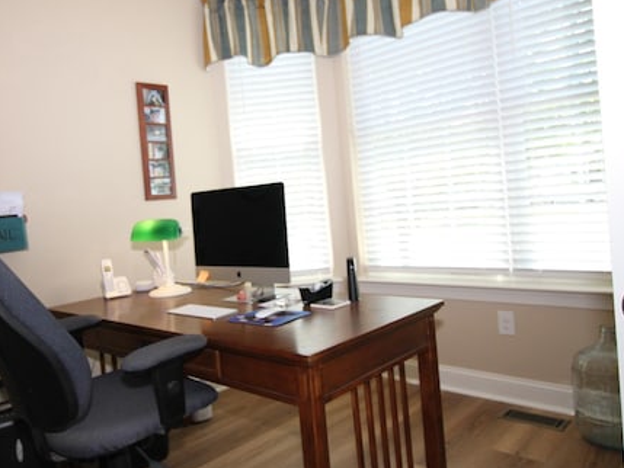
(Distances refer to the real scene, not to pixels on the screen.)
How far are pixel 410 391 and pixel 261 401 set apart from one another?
85 centimetres

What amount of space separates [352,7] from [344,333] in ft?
7.19

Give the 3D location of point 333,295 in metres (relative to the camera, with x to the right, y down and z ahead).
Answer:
(0.08, 0.25, 2.10)

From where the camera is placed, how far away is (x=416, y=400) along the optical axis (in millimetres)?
2827

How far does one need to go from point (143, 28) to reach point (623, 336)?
2799mm

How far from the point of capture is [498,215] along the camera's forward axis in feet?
9.00

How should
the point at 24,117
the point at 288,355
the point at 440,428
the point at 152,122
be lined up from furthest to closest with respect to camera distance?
the point at 152,122 → the point at 24,117 → the point at 440,428 → the point at 288,355

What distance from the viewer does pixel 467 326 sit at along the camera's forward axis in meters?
2.88

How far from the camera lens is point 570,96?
2.45m

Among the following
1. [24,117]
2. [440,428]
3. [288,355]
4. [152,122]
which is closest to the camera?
[288,355]

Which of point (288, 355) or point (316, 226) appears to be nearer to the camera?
point (288, 355)

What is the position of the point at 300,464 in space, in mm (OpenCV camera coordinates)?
(-58, 1012, 2264)

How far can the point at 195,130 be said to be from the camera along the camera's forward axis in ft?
9.99

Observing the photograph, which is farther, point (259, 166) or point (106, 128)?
point (259, 166)

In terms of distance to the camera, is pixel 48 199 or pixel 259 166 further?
pixel 259 166

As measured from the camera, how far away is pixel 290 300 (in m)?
2.01

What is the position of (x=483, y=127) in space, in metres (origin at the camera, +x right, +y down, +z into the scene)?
(0.87, -0.55, 2.73)

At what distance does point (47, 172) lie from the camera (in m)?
2.38

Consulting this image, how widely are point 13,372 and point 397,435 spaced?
119 cm

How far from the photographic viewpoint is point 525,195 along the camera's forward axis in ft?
8.69

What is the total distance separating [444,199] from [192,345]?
72.8 inches

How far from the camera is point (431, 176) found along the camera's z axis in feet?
9.58

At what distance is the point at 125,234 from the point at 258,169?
3.05ft
